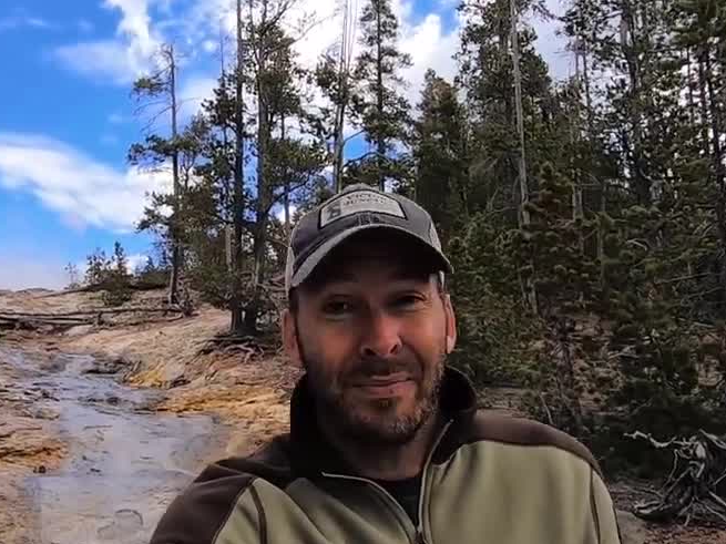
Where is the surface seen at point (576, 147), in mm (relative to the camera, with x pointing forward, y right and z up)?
(19293, 5089, 2973)

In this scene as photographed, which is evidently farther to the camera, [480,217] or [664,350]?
[480,217]

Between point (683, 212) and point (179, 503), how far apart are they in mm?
7969

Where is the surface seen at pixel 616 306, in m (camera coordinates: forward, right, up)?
(7.17, 2.25, -0.31)

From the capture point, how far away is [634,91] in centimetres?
1959

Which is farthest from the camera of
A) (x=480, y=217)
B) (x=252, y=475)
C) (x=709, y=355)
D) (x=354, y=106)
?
(x=354, y=106)

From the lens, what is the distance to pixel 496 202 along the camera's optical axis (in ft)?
77.7

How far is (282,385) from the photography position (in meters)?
12.2

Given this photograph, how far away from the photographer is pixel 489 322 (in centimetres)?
963

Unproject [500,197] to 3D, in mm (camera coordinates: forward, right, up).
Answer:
(23759, 4056, 2209)

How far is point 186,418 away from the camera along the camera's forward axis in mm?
10425

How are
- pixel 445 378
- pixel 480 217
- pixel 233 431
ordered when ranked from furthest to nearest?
pixel 480 217
pixel 233 431
pixel 445 378

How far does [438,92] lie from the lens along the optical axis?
2957cm

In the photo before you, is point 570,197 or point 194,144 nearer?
point 570,197

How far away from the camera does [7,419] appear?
8875 mm

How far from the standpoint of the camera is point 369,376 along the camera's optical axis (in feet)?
5.61

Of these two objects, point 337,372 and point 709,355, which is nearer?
point 337,372

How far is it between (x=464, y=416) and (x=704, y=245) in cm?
722

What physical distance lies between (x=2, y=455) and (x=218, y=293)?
935 centimetres

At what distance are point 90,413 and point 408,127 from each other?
1907 cm

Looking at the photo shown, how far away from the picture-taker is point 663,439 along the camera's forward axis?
7.20 meters

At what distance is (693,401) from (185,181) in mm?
17909

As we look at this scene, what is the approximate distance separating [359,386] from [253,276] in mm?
14723
